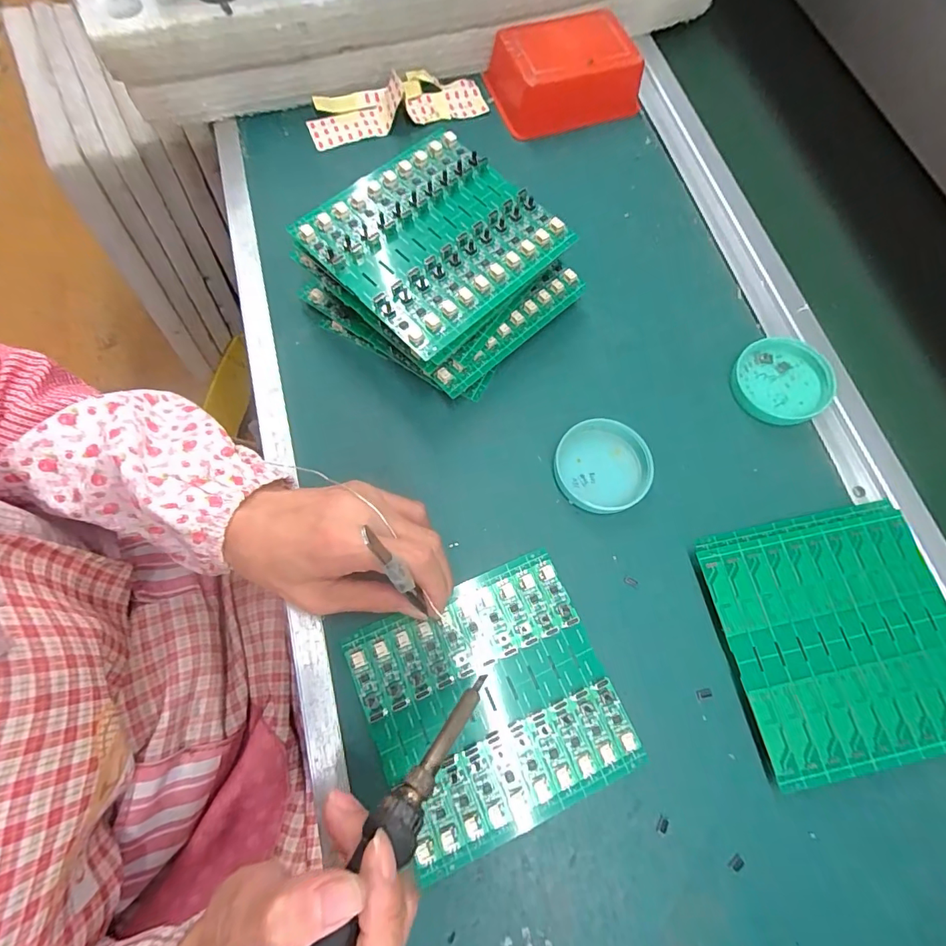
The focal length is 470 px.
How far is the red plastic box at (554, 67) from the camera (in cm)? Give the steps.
Endpoints: (487, 90), (643, 59)
Actual size ~ 14.3 cm
Apparent size = sqrt((643 - 487)**2 + (90 - 59)**2) = 159 px
Depth = focal length * actual size / apparent size = 470 * 14.3 / 159 = 42.3 cm
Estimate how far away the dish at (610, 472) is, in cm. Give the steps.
Endpoints: (553, 467), (654, 468)
Actual size ~ 6.9 cm
Apparent size = sqrt((654 - 553)**2 + (468 - 467)**2) = 101 px
Depth = focal length * actual size / apparent size = 470 * 6.9 / 101 = 32.1 cm
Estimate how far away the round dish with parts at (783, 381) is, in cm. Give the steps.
Endpoints: (730, 383), (836, 383)
Actual size ~ 7.8 cm
Apparent size = 836 - 730 = 106 px
Depth = focal length * actual size / apparent size = 470 * 7.8 / 106 = 34.6 cm
